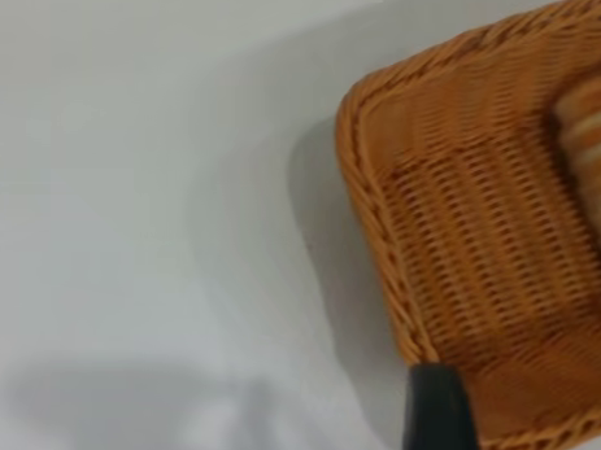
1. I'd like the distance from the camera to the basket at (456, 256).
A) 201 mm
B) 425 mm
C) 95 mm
B) 425 mm
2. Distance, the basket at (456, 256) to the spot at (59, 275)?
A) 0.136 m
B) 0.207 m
B) 0.207 m
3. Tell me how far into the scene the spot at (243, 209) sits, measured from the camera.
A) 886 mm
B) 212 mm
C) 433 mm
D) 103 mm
C) 433 mm
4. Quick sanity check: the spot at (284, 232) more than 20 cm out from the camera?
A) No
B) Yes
B) Yes
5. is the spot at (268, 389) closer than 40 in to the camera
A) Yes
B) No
A) Yes
